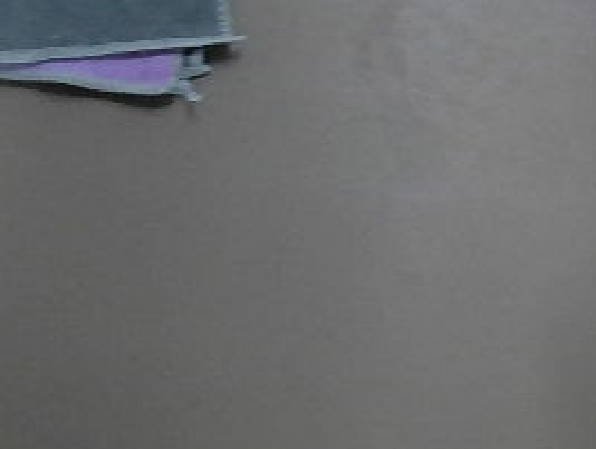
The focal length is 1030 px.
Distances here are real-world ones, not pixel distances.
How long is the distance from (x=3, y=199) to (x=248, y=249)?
0.376ft

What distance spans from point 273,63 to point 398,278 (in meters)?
0.121

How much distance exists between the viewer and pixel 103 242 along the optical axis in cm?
48.9

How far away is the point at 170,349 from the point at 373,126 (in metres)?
0.143

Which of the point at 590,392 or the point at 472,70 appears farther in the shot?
the point at 472,70

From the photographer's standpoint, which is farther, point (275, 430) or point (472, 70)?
point (472, 70)

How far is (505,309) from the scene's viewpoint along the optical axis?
1.566 ft

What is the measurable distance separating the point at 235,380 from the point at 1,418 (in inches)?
4.06

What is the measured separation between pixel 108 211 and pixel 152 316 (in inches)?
2.13

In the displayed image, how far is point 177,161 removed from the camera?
1.633ft

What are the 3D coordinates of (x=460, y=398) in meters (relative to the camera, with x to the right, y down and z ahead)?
(0.075, 0.080, 0.468)

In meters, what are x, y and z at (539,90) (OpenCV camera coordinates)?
(0.119, -0.066, 0.503)

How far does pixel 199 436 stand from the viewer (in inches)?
18.35

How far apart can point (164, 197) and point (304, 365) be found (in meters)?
0.103

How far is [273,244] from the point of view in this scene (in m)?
0.487

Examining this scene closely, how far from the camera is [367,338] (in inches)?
18.72

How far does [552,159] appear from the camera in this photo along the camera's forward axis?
19.48 inches

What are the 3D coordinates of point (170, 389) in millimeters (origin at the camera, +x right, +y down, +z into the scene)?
(-57, 75, 472)

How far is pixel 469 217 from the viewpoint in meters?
0.489

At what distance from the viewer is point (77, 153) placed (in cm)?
49.9
